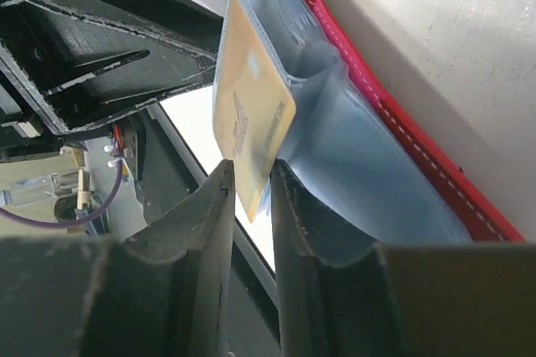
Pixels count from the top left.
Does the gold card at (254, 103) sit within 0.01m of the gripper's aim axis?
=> No.
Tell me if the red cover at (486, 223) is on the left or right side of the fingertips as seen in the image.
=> Right.
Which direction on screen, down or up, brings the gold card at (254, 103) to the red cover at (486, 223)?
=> Down.
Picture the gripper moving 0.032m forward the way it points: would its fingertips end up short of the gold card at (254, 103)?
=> No.
